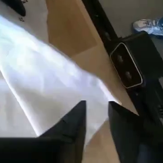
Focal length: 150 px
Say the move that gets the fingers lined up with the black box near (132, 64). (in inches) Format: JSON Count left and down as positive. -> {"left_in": -1.3, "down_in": -1.1}
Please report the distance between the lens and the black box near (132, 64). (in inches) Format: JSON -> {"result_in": 5.0}
